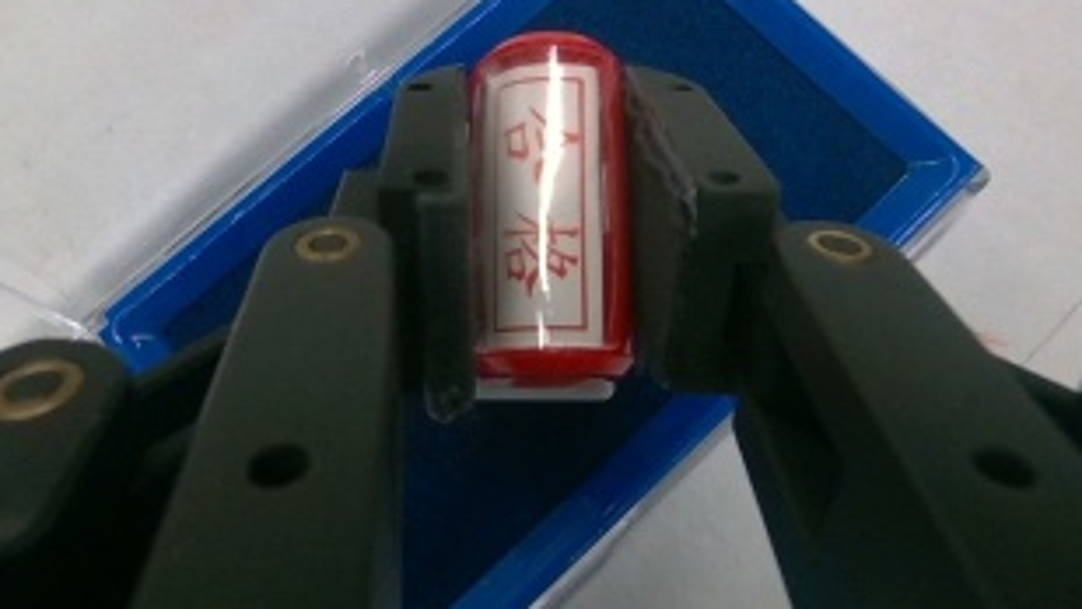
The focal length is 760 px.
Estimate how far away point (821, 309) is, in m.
0.069
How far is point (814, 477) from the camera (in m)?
0.071
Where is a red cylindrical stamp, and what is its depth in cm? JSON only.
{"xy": [548, 78], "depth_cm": 10.4}
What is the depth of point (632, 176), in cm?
10.5
